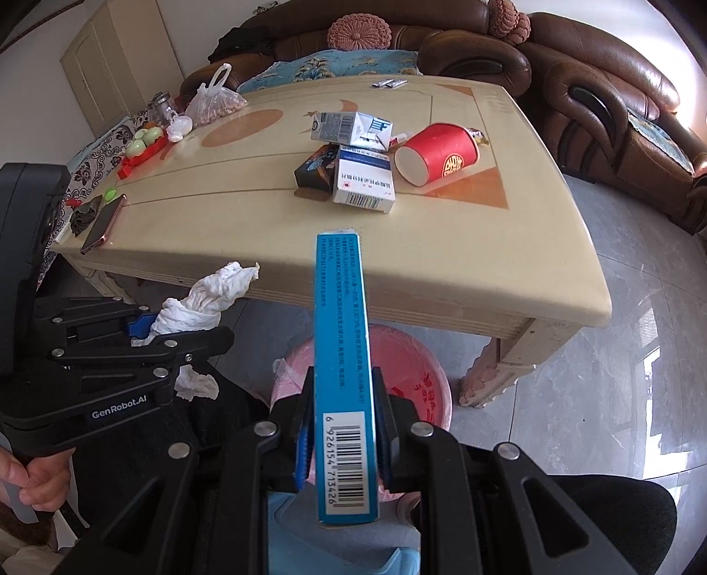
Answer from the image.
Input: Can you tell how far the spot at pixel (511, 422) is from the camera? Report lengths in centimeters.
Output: 53.9 centimeters
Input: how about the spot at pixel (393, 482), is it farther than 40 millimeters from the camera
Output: yes
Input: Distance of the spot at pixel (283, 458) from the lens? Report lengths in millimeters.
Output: 66 millimeters
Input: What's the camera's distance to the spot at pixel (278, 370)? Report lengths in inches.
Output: 15.9 inches
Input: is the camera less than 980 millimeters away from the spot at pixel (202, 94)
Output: yes
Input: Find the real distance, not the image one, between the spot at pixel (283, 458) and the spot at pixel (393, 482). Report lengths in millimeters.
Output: 30 millimeters
